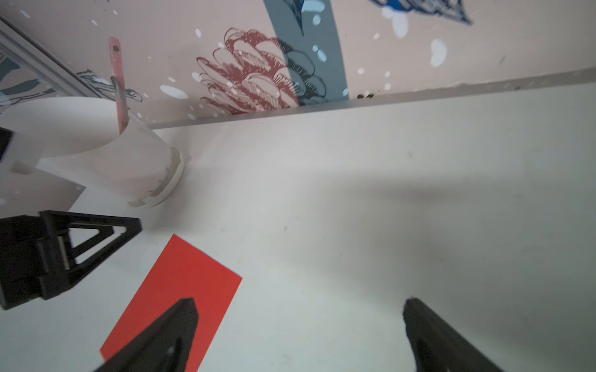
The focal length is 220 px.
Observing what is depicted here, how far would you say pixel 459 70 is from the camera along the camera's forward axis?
0.893 feet

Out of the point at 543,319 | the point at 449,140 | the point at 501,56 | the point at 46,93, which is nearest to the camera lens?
the point at 543,319

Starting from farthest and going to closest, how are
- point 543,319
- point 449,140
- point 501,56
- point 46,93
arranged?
point 46,93
point 501,56
point 449,140
point 543,319

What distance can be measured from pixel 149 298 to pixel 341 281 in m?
0.244

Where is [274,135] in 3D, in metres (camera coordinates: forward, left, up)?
(0.333, 0.035, 0.072)

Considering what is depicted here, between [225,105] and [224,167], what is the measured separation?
0.166 m

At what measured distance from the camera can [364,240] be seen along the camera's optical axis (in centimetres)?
20.6

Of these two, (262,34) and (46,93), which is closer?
(262,34)

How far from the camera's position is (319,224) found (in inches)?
9.13

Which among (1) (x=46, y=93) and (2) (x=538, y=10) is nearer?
(2) (x=538, y=10)

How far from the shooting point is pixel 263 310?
0.210 meters

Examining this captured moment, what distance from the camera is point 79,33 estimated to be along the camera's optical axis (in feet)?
1.357

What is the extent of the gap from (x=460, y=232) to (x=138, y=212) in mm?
452

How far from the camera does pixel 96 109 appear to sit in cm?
32.4

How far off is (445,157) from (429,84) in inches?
5.15

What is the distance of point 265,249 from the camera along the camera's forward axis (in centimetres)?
24.2

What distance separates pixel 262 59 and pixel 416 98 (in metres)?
0.232

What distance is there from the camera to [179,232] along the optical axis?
1.012 feet

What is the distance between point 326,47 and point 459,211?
0.824 feet

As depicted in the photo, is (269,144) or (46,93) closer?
(269,144)

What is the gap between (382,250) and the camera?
7.72 inches

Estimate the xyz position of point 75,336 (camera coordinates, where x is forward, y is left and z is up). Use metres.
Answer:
(0.288, 0.297, -0.188)

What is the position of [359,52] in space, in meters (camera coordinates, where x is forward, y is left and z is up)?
(0.294, -0.083, 0.169)
